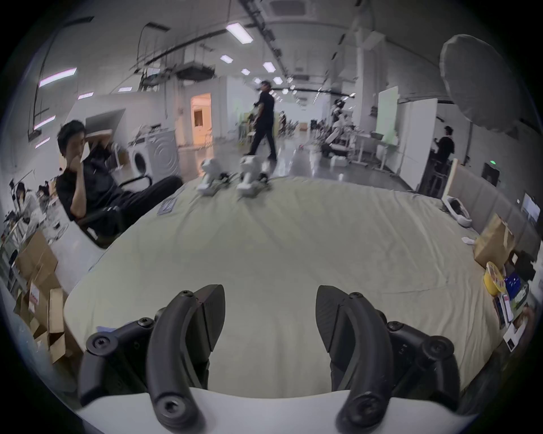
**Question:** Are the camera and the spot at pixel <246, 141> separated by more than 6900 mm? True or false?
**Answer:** False

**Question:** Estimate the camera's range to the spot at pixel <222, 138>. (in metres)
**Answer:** 6.108 m

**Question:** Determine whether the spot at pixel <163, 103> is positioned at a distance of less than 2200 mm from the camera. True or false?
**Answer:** False

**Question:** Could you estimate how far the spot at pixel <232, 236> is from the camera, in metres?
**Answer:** 0.511 m

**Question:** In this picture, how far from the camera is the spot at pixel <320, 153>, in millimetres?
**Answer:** 3995 mm

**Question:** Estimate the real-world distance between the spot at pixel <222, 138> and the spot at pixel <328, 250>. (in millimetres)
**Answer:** 6993 mm

